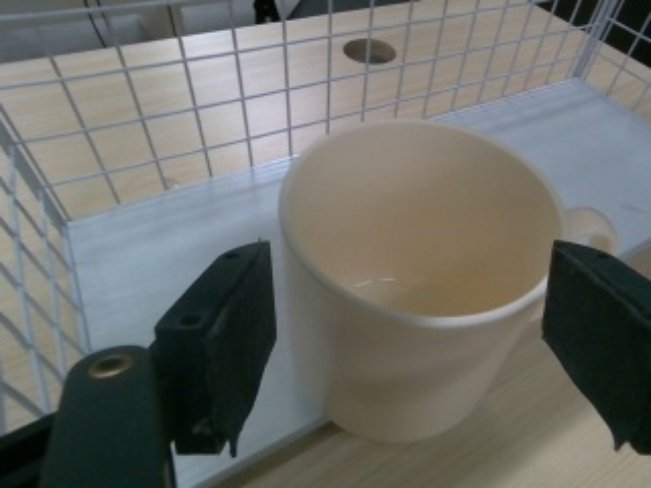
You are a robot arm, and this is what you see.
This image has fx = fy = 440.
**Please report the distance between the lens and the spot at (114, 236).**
233 millimeters

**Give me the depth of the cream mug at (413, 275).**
206 millimeters

